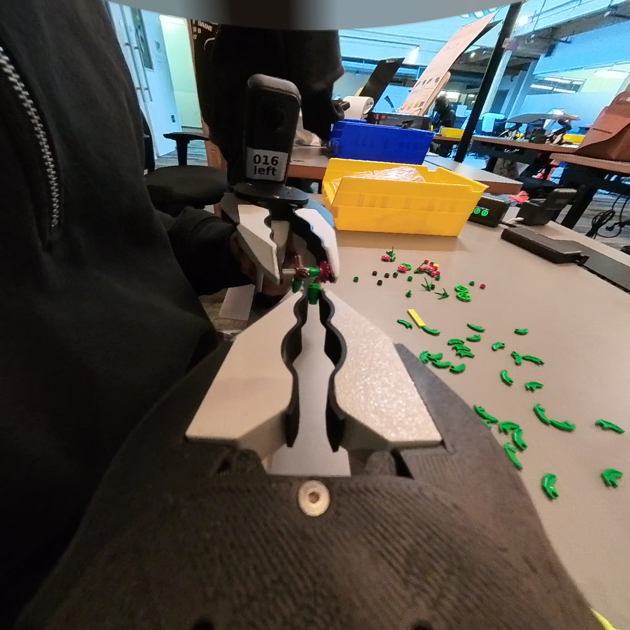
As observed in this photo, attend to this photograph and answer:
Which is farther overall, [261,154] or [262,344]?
[261,154]

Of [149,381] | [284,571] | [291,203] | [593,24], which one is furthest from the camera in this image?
[593,24]

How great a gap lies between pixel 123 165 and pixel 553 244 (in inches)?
26.67

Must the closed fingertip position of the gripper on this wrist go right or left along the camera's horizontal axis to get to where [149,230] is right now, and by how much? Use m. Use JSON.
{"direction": "left", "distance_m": 0.134}

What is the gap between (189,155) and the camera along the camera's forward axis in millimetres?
3773

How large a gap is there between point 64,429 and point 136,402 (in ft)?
0.108

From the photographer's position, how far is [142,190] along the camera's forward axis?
20.2cm

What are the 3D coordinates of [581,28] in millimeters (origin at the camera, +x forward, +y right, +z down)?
(4744, 4791, -5138)

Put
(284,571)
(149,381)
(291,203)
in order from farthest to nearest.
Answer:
(291,203)
(149,381)
(284,571)

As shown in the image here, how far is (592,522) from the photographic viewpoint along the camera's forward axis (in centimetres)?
16.7

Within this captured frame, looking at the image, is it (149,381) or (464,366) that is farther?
(464,366)

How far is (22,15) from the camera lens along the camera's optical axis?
4.78 inches

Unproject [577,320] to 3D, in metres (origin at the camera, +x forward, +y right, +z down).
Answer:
(0.348, 0.345, 0.007)

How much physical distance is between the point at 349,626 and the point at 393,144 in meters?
0.988

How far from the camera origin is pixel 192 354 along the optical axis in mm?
212

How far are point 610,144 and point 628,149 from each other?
94mm

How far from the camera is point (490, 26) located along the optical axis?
0.978 meters

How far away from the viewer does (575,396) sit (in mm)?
246

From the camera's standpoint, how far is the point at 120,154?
0.169 meters

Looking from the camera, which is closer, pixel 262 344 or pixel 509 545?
pixel 509 545

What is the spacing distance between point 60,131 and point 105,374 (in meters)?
0.120

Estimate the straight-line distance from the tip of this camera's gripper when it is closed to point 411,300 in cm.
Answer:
24.0

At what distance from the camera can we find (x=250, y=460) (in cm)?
5.9

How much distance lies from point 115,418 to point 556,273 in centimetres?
62.2

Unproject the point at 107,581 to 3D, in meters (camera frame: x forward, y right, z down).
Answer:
(0.040, -0.032, 0.041)

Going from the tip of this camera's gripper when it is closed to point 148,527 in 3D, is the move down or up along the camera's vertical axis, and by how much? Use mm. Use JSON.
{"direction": "down", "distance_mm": 51}

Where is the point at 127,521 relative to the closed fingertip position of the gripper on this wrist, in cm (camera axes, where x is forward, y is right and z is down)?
(-10.3, -3.5, 5.4)
